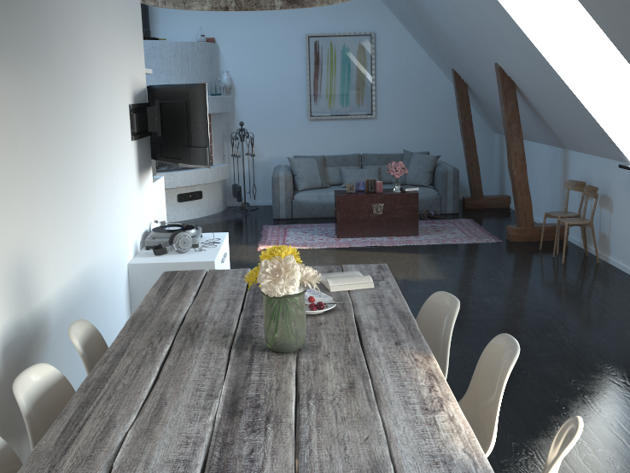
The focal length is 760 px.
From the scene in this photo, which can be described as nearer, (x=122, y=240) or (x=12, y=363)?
(x=12, y=363)

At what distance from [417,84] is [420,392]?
9059 mm

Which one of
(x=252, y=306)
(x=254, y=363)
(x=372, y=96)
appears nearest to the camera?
(x=254, y=363)

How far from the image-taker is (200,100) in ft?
18.3

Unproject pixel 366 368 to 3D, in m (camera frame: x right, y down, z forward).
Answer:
(0.17, 0.42, 2.42)

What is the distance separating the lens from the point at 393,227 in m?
8.49

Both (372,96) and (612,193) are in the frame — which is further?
(372,96)

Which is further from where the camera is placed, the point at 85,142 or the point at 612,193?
the point at 612,193

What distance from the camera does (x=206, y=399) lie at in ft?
7.24

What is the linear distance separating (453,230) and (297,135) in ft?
10.5

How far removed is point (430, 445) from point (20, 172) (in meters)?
2.23

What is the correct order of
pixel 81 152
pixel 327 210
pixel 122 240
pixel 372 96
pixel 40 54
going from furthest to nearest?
pixel 372 96 > pixel 327 210 > pixel 122 240 > pixel 81 152 > pixel 40 54

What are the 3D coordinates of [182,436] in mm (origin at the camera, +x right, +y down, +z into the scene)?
(-346, 522, 1973)

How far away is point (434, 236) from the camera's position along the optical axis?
8.47m

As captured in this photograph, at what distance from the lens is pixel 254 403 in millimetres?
2175

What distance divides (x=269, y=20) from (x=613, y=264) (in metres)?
5.96

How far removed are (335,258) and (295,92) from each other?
4009 mm

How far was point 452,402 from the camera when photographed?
2145 mm

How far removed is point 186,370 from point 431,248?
223 inches

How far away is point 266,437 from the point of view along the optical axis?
6.44ft

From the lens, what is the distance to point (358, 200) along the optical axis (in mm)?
8422

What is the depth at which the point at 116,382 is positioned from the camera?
2.36 metres

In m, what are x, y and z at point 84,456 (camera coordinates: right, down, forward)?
(-0.58, 0.55, 1.88)
